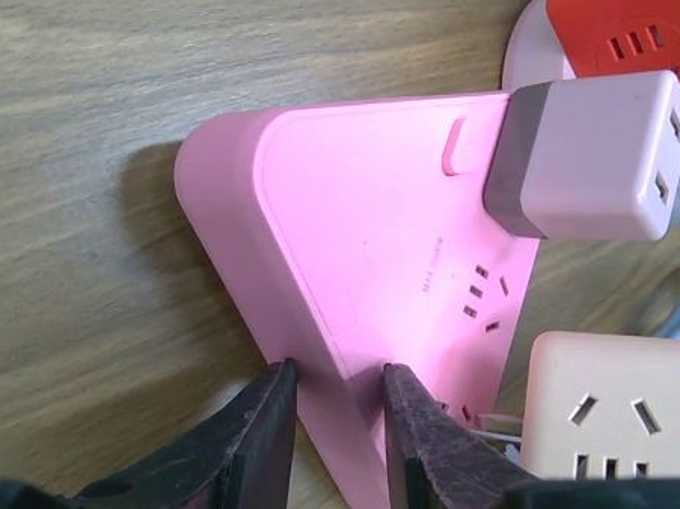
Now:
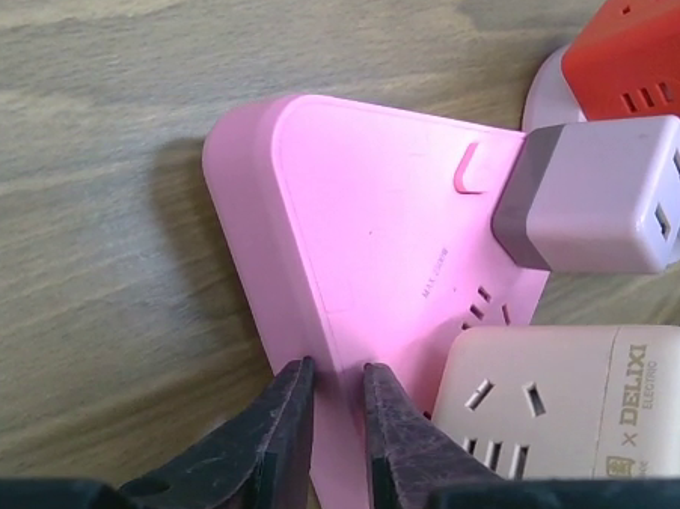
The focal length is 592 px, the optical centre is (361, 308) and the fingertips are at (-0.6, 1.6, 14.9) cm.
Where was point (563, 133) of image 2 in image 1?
[550, 93]
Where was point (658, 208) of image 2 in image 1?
[657, 175]
